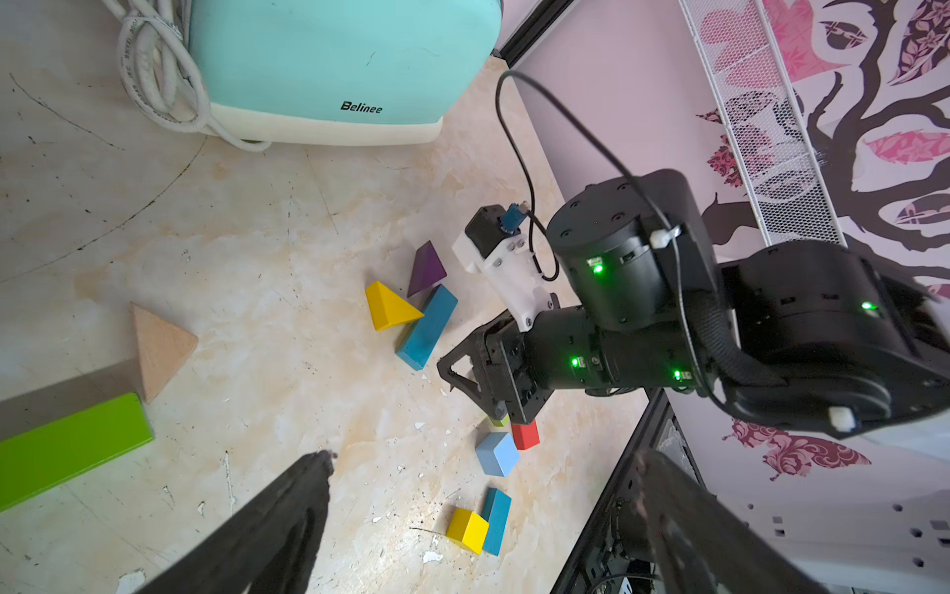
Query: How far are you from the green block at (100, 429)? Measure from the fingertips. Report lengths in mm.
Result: 217
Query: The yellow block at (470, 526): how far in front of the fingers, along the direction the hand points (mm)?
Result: 116
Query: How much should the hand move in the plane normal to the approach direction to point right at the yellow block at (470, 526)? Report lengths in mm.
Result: left 7 and down 237
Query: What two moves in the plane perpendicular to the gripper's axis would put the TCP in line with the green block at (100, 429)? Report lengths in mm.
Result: left 201 and down 56
